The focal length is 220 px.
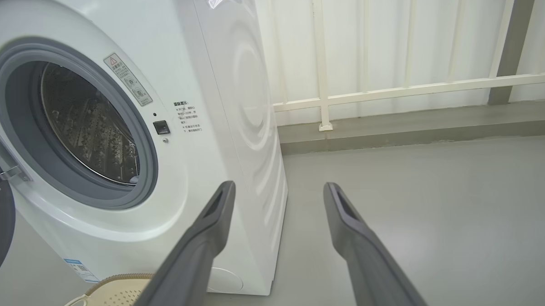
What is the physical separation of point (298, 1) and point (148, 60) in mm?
840

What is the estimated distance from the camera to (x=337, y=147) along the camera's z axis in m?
1.037

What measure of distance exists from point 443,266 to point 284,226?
1.347 ft

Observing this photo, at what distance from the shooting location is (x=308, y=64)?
100.7 centimetres

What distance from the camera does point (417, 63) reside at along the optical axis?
95.8 cm

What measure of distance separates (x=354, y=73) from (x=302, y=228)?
2.431 ft

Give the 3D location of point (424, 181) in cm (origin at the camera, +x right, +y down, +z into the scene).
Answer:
(52.0, 9.9, 75.5)

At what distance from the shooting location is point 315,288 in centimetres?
51.8

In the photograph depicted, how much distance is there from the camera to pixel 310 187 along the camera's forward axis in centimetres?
84.9

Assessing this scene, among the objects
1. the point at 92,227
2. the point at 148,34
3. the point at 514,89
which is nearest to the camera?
the point at 148,34

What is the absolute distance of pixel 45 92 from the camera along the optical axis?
441 millimetres

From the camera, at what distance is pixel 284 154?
3.600 feet

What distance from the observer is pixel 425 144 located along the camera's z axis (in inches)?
37.34

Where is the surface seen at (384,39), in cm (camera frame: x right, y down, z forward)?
(48.1, -48.5, 93.3)

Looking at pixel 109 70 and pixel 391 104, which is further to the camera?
pixel 391 104

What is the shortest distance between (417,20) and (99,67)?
1104mm

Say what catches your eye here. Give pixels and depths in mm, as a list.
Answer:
- white railing [392, 92]: 981 mm

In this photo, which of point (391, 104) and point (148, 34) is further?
point (391, 104)
